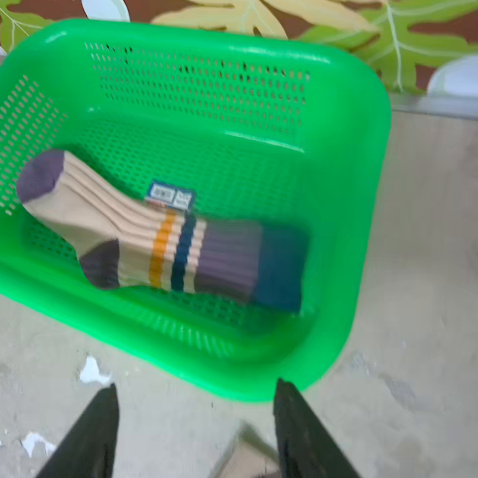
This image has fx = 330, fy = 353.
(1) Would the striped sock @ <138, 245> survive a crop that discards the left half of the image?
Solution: No.
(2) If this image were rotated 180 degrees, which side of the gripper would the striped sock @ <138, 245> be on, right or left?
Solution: Right.
